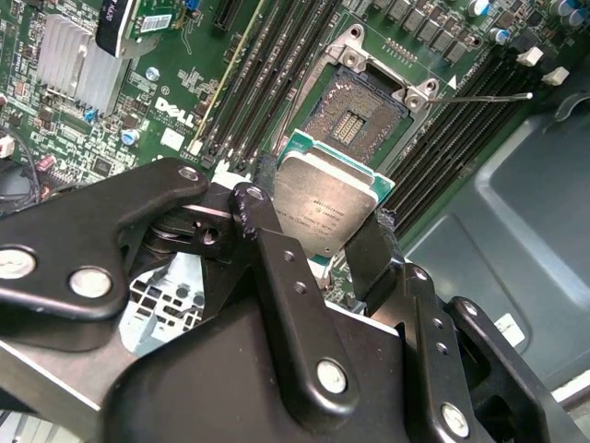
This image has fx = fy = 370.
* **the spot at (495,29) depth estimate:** 0.20 meters
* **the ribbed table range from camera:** not in this picture
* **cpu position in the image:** (324,204)
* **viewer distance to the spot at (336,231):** 0.16 meters
